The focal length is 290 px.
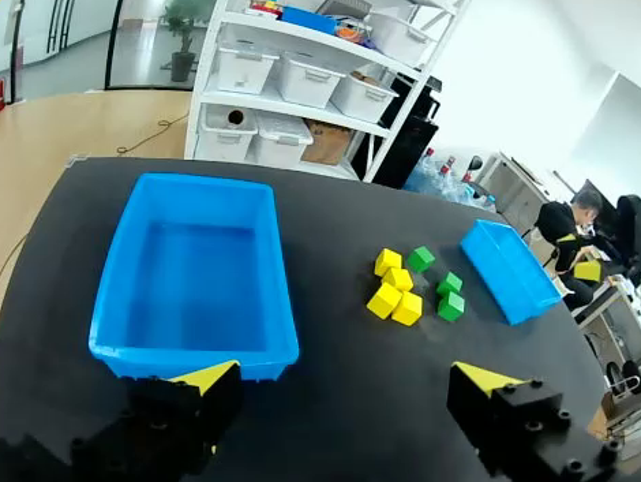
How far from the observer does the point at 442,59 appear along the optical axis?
1719 mm

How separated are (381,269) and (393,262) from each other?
0.02 m

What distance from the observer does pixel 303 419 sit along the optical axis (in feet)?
0.76

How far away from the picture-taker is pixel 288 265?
1.207ft

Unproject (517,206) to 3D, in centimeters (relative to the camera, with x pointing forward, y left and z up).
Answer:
(240.5, -198.0, 38.5)

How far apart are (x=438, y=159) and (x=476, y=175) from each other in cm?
52.5

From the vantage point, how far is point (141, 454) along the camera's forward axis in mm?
44

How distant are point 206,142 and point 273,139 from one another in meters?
0.36

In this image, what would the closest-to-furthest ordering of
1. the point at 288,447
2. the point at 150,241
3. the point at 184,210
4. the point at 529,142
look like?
the point at 288,447 → the point at 150,241 → the point at 184,210 → the point at 529,142

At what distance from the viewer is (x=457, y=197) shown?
1729 mm

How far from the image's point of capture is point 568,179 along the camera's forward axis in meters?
2.36

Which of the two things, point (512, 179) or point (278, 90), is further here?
point (512, 179)

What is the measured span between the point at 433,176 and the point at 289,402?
185.0cm

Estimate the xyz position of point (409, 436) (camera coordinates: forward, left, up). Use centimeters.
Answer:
(24.5, -9.3, -20.9)

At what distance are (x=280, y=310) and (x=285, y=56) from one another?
1474 mm

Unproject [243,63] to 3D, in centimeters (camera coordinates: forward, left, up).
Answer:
(112.7, 37.4, 83.1)

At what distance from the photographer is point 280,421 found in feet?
0.73

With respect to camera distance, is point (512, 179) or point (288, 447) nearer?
point (288, 447)

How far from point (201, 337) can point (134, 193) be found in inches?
6.75

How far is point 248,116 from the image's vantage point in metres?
1.43

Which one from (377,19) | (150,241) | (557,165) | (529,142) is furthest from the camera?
(557,165)

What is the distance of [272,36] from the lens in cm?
139.1

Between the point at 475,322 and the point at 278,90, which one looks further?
the point at 278,90
